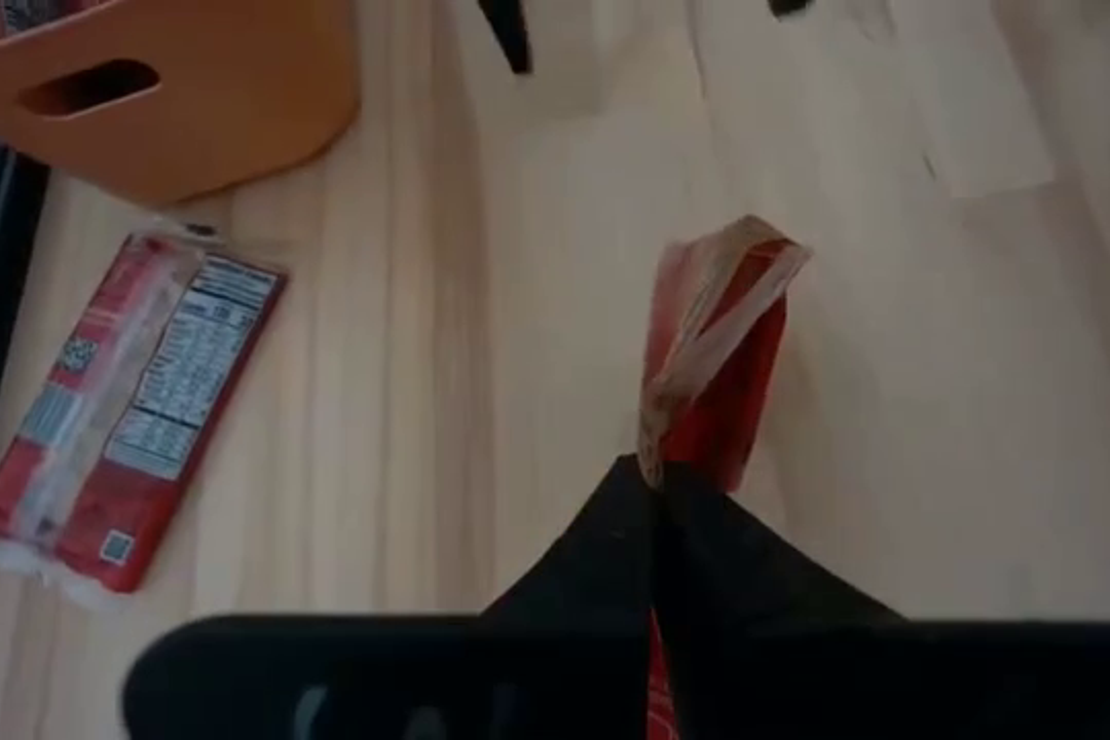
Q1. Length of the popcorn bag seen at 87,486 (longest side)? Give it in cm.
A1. 17.4 centimeters.

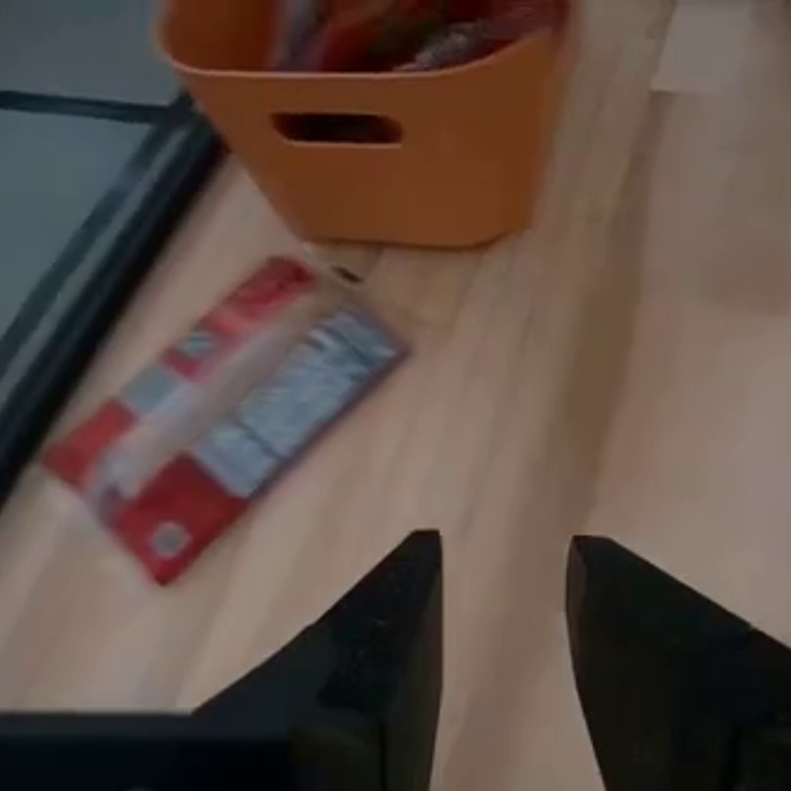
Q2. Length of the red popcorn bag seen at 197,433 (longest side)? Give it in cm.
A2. 15.9 centimeters.

